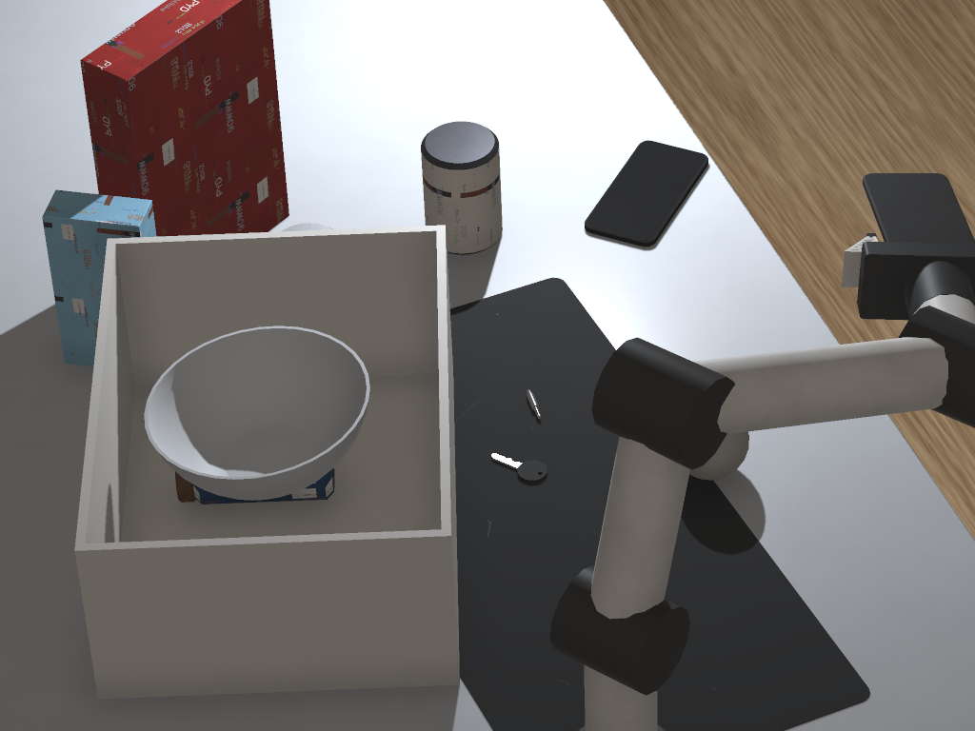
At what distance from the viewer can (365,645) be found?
274.7 cm

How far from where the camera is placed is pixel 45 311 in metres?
3.170

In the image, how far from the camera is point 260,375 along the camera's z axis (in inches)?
115.49

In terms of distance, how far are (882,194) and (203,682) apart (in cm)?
70.4

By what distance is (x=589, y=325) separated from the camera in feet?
10.255

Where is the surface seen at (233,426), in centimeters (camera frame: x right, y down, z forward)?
(-22.1, 5.3, 292.3)

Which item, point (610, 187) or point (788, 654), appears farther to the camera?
point (610, 187)

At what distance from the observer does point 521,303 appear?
315.3cm

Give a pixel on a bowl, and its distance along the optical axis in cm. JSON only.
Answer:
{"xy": [259, 411], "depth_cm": 293.1}

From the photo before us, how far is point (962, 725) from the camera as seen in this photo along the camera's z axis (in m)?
2.726

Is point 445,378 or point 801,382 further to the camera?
point 445,378

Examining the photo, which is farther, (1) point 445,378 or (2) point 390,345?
(2) point 390,345

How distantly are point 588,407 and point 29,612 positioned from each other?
0.541 metres

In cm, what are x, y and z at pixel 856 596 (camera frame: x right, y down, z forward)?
(31.3, 19.6, 284.3)

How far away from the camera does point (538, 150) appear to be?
333.4 centimetres

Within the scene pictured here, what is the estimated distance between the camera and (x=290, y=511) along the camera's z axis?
9.652ft

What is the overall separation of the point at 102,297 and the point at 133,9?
0.712 m

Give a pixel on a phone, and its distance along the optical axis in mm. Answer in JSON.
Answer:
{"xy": [916, 208], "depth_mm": 2823}

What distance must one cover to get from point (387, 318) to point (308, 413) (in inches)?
6.04
